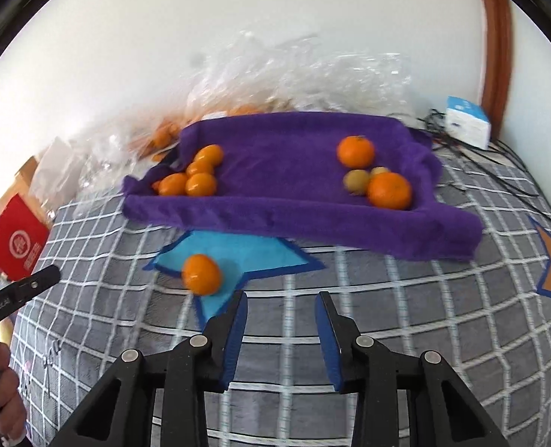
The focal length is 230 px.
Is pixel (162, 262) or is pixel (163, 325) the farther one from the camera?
Pixel (162, 262)

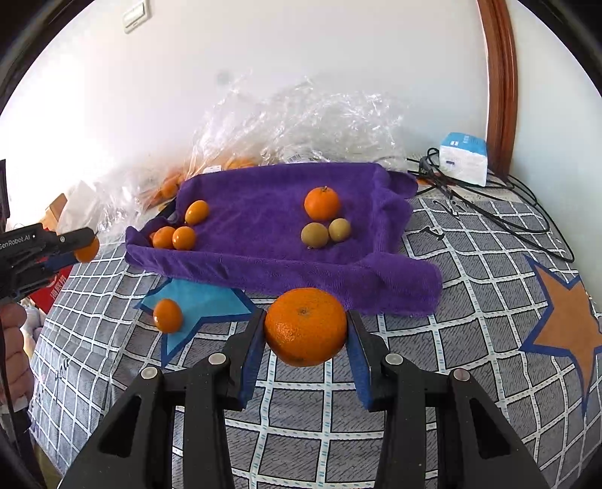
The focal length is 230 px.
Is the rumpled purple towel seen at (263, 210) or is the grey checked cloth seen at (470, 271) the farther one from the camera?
The rumpled purple towel

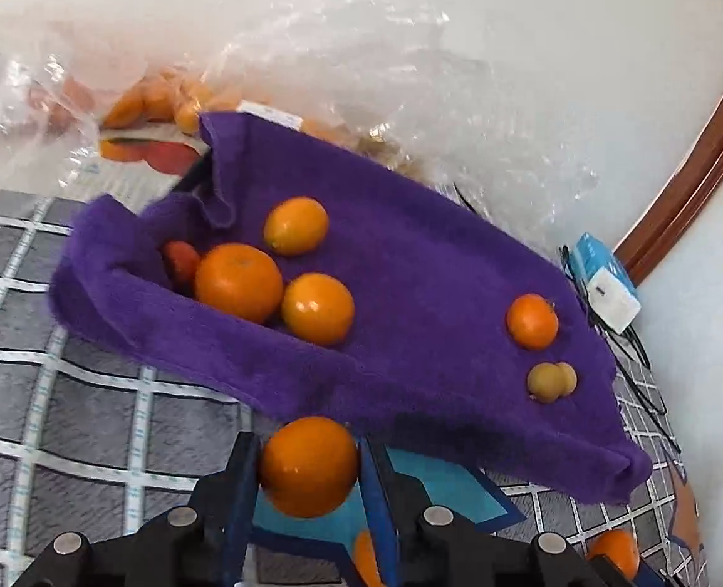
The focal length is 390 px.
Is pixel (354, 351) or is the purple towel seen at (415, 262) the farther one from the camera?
The purple towel seen at (415, 262)

